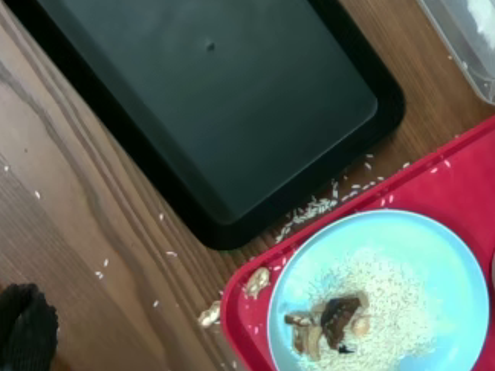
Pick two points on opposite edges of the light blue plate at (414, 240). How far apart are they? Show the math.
Actual size ≈ 18.6 cm
Edge pixels: (269, 309), (488, 309)
Apparent size = 488 - 269 = 219 px
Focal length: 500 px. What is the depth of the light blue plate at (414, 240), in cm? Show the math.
Distance = focal length · actual size / apparent size = 500 · 18.6 / 219 = 42.5 cm
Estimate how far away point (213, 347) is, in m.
0.42
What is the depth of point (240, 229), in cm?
41.1
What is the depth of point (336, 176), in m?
0.41
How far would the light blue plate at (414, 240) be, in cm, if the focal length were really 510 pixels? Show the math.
Distance = focal length · actual size / apparent size = 510 · 18.6 / 219 = 43.3 cm
